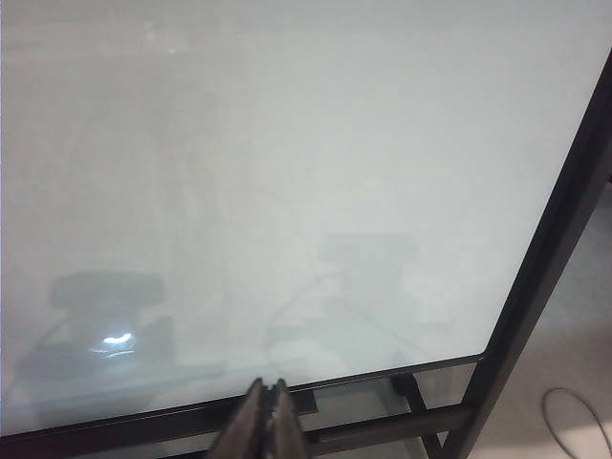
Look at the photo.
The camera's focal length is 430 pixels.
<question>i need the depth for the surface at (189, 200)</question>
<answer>0.320 m</answer>
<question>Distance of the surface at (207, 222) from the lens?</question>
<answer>0.335 m</answer>
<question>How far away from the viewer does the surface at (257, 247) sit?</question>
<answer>0.362 m</answer>
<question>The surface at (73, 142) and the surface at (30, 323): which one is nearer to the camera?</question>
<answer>the surface at (73, 142)</answer>
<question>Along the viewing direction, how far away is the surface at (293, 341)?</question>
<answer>0.449 m</answer>
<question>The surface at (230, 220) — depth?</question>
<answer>0.340 m</answer>
